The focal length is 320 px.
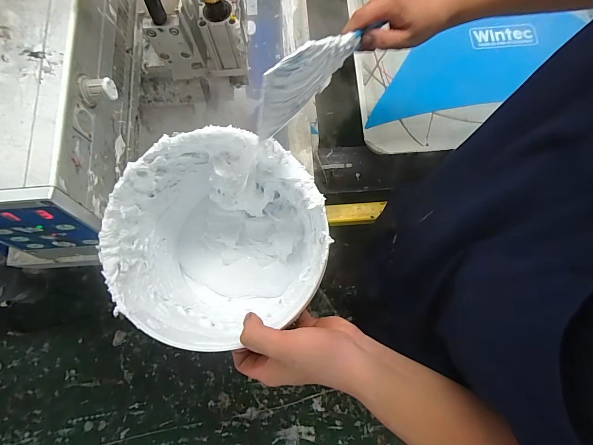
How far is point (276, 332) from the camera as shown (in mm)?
287

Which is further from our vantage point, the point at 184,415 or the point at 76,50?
the point at 184,415

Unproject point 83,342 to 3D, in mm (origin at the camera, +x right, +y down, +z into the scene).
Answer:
(-862, 486, 1315)

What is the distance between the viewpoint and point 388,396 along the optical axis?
0.884 feet

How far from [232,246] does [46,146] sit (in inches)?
9.93

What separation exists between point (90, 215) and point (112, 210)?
22mm

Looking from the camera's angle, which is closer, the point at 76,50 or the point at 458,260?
the point at 458,260

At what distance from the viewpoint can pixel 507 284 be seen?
0.20 m

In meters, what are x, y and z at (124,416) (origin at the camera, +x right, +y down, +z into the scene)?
(-0.660, 0.748, 1.249)

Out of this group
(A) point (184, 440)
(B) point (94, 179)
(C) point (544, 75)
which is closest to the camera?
(C) point (544, 75)

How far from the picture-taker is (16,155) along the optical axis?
0.28 m

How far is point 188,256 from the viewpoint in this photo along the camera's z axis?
483 mm

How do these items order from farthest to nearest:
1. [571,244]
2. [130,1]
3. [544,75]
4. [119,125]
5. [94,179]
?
[130,1], [119,125], [94,179], [544,75], [571,244]

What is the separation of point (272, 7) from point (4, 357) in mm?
1630

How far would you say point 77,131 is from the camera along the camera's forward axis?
0.30 meters

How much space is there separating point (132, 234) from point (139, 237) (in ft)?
0.04

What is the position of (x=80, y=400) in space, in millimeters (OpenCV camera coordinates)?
(-843, 694, 1268)

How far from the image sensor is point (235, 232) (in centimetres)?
48.0

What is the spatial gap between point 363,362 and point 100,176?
0.31m

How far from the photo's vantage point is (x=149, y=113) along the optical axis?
1.707 feet

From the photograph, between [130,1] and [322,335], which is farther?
[130,1]

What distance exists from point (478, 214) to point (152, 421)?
1426mm

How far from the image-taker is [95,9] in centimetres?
34.6
